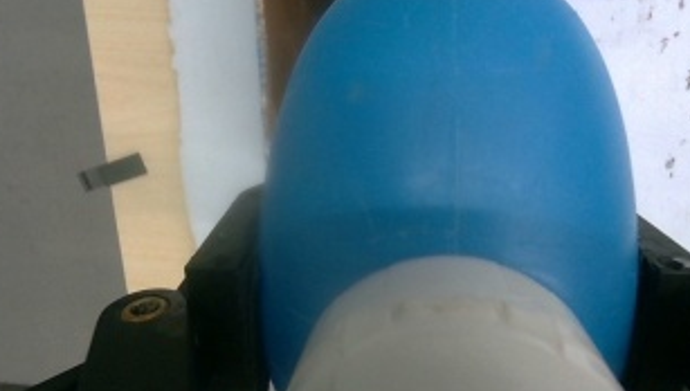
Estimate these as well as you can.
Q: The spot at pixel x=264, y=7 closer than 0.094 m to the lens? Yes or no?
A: no
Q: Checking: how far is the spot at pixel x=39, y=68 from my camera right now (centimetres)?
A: 111.2 cm
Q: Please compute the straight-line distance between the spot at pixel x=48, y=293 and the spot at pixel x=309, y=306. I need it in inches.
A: 56.5 in
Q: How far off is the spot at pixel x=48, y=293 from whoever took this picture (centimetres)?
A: 127.8 cm
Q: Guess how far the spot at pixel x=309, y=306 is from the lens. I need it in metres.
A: 0.073 m
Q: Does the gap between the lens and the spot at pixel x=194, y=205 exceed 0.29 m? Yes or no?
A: yes
